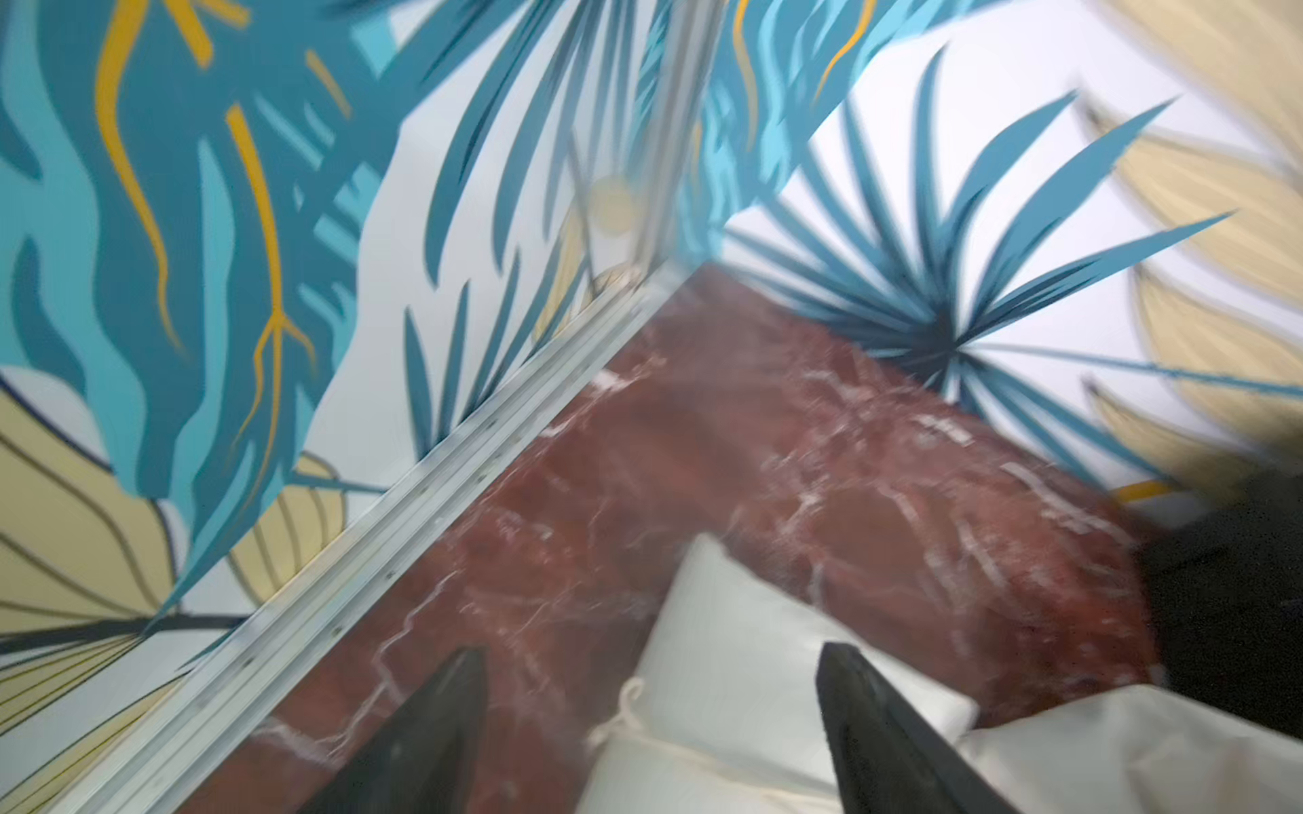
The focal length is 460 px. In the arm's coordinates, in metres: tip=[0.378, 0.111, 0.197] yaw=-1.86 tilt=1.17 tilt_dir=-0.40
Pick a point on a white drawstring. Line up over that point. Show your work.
White drawstring: pixel (626, 724)
Spot straight below the gripper: (561, 746)
Offset right in the image ~ 0.020 m
Offset up in the image ~ 0.002 m
Image right, in the arm's axes = (cos(yaw), sin(yaw)) = (cos(-1.86), sin(-1.86)) = (-0.285, -0.958)
Image up, in the arm's axes = (-sin(yaw), cos(yaw)) = (0.958, -0.285)
Move = offset right * image right + offset up * image up = 0.020 * (-0.285, -0.958) + 0.002 * (0.958, -0.285) = (-0.004, -0.020) m
Target = tip + move = (0.378, 0.111) + (-0.004, -0.020) = (0.374, 0.091) m
Length of the move = sqrt((-0.004)**2 + (-0.020)**2) = 0.02040 m
Already lined up (within 0.02 m)? 0.02040 >= 0.02, so no
